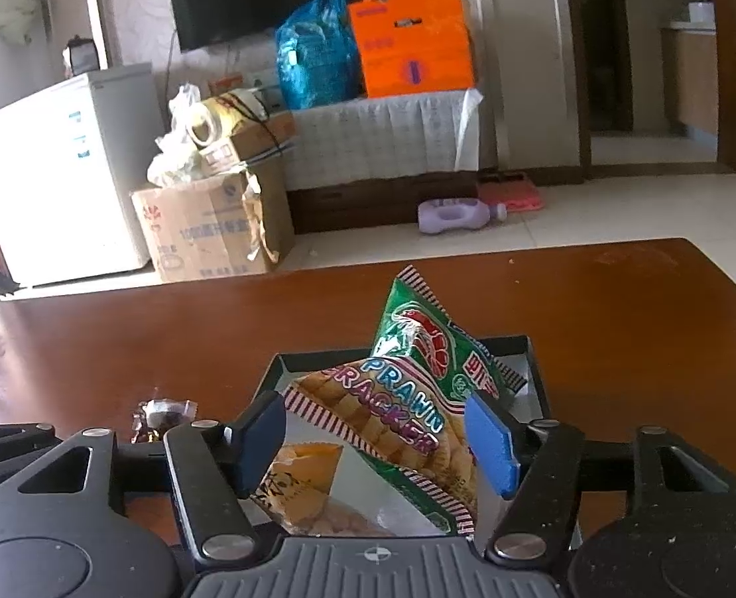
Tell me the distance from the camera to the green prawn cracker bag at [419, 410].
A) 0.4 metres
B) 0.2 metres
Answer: B
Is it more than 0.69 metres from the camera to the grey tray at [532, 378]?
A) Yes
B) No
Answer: B
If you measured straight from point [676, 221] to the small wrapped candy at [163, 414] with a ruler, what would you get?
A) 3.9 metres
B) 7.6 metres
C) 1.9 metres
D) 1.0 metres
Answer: C
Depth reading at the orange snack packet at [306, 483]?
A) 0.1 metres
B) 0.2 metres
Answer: B
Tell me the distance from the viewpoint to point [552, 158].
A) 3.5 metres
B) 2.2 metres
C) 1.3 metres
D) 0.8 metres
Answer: B
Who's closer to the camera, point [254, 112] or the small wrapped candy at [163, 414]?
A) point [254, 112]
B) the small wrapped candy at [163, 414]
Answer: B
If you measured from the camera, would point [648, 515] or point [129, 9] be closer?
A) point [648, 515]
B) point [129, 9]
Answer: A
